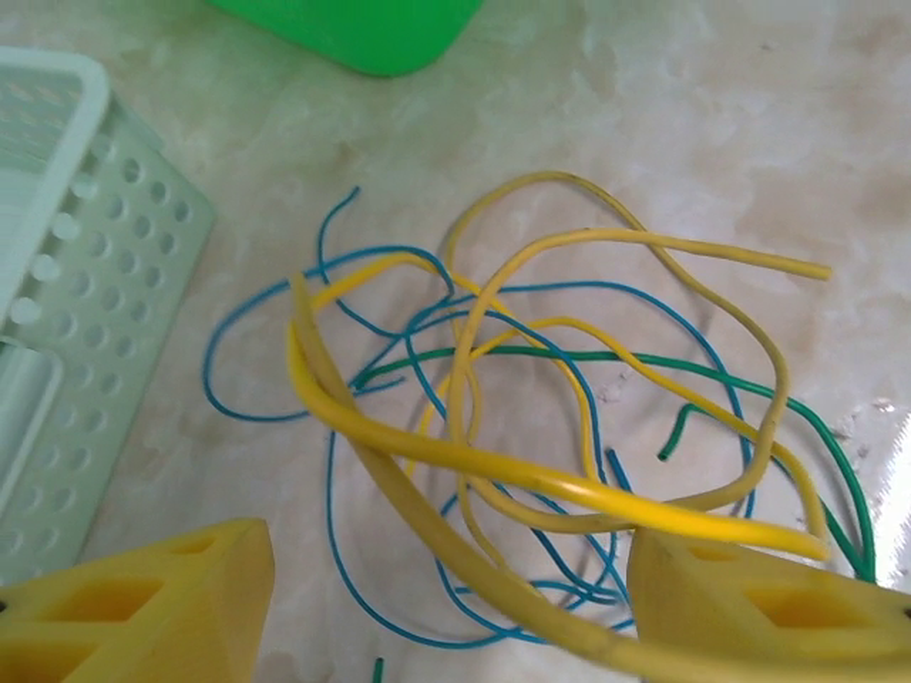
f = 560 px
1. If this photo were cut into a left photo and a right photo, which one, right or left, would the white perforated plastic basket located at (103, 226) mostly fit into?
Left.
2. Hooking the white perforated plastic basket located at (103, 226) and towing it rightward across the picture would take it which way, toward the centre or away from the centre?
Toward the centre.
